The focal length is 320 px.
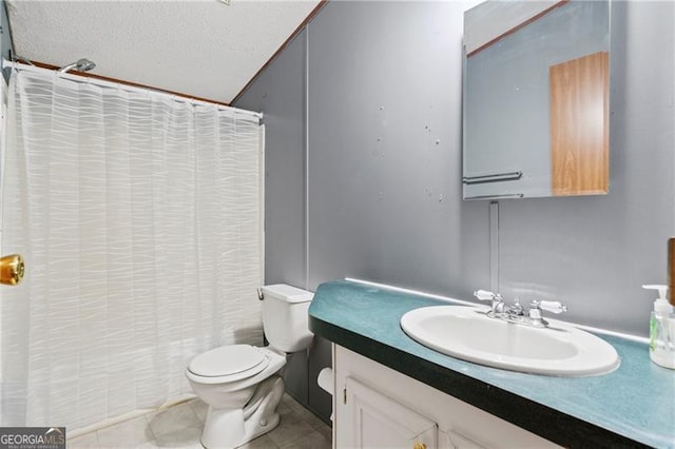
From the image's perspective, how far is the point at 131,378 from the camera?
79.5 inches

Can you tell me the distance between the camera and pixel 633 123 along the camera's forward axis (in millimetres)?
855

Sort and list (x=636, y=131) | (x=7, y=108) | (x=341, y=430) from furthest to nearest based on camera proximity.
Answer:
(x=7, y=108) → (x=341, y=430) → (x=636, y=131)

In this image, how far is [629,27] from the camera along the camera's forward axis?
865mm

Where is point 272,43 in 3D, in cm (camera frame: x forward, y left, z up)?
(221, 44, 123)

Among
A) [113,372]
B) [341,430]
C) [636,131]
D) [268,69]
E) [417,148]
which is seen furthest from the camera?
[268,69]

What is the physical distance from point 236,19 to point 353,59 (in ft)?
2.62

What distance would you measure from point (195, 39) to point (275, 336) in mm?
1890

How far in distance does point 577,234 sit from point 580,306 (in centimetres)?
21

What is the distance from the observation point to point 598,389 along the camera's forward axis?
0.62 m

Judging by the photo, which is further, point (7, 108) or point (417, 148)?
point (7, 108)

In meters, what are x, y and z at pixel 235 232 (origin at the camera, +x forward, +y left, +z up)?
(2.42, 0.76, -0.06)

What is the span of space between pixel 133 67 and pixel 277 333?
2.00 metres

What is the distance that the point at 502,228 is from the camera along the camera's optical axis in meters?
1.12

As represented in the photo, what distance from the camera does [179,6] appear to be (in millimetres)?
1776

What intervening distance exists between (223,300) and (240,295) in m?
0.14

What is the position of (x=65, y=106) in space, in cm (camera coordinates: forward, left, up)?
(183, 153, 66)

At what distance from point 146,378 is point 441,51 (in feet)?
8.07

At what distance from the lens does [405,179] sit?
1438 millimetres

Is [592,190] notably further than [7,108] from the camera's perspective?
No

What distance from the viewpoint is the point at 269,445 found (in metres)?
1.72

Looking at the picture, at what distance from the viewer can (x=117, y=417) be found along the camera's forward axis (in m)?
1.96

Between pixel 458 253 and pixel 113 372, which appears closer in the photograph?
pixel 458 253
